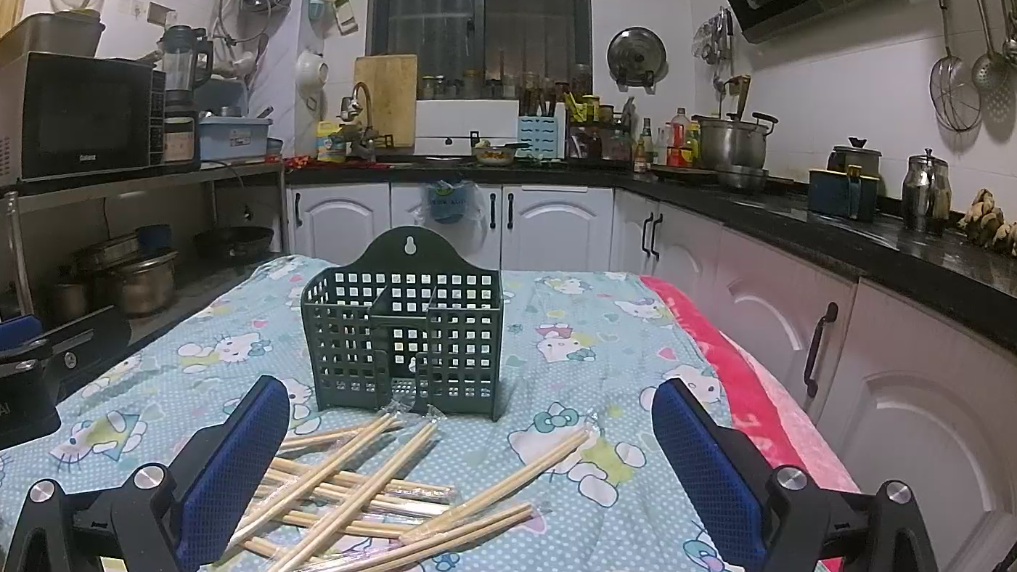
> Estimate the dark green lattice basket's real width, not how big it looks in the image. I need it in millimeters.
177 mm
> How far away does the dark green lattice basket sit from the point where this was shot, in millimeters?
374 mm
